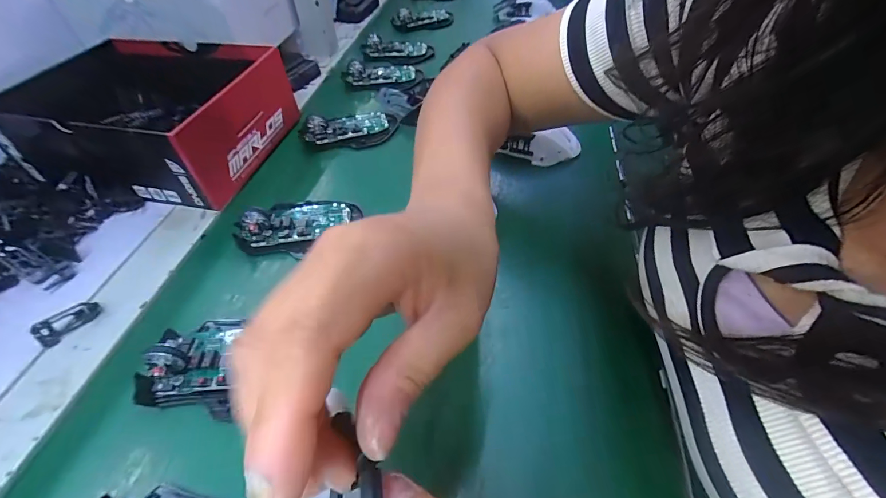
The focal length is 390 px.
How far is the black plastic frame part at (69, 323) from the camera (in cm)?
30.7
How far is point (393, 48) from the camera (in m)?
0.612
